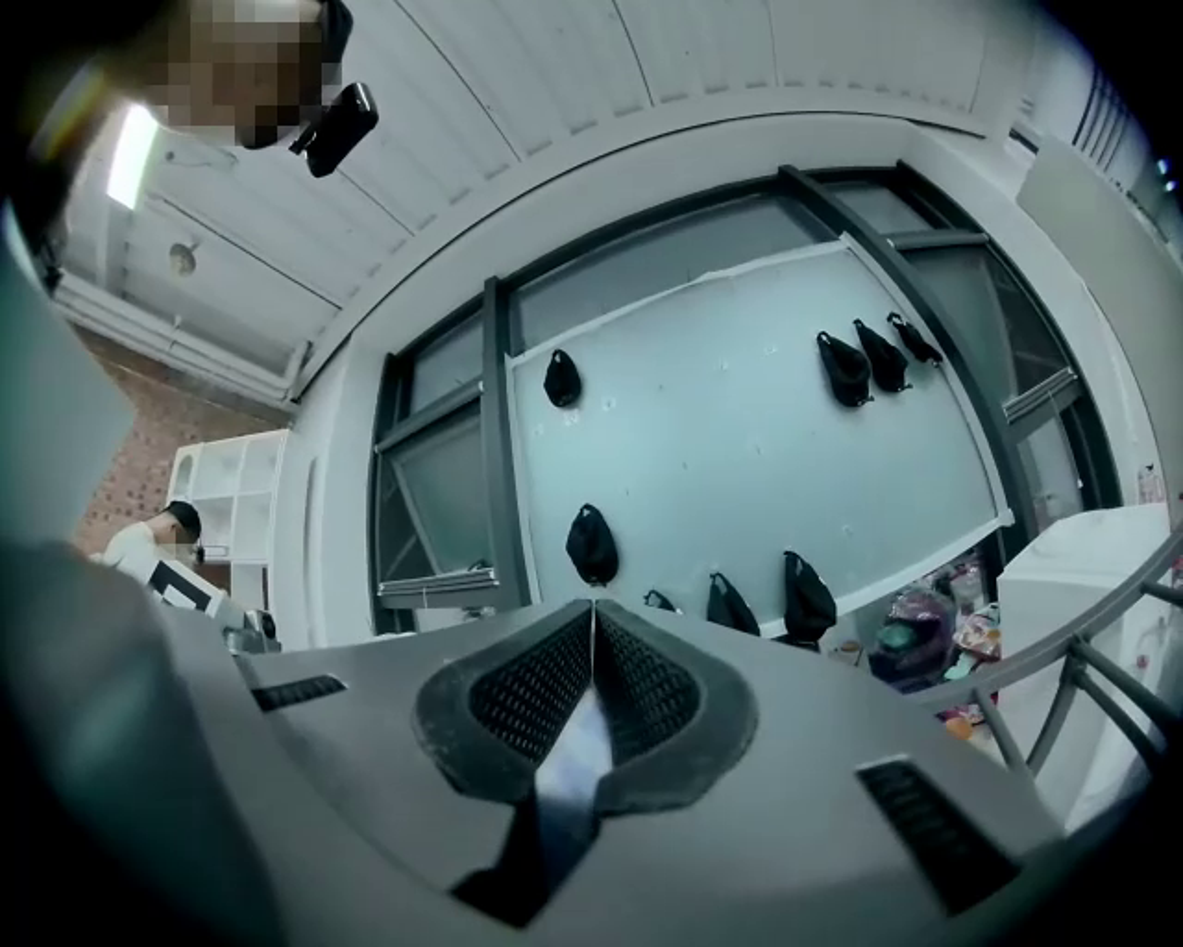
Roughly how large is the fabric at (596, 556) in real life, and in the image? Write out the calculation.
Real span ≈ 22.5 cm
Endpoints: (577, 518), (609, 582)
Span in pixels = √((609 - 577)² + (582 - 518)²) = 72 px
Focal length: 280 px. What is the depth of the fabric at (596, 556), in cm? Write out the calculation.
Distance = focal length · real span / span in pixels = 280 · 22.5 / 72 = 87.5 cm
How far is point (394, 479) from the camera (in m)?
1.431
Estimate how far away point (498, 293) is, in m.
1.325
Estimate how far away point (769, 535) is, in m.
0.704
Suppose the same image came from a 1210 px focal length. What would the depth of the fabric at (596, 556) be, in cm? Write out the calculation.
Distance = focal length · real span / span in pixels = 1210 · 22.5 / 72 = 378.1 cm
